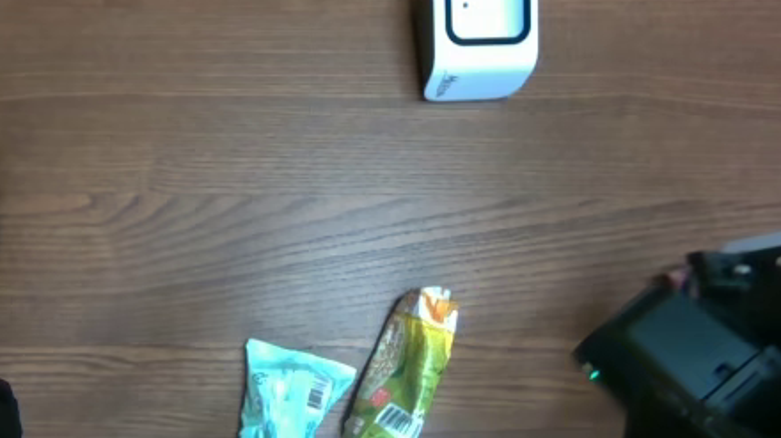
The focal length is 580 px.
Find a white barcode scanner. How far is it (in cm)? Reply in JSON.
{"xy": [476, 2], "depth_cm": 46.6}
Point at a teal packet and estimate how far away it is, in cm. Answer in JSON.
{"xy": [299, 382], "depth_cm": 43.2}
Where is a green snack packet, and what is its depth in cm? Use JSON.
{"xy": [386, 419], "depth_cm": 40.6}
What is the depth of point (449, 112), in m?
0.52
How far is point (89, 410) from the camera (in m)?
0.44
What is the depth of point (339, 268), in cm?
48.3
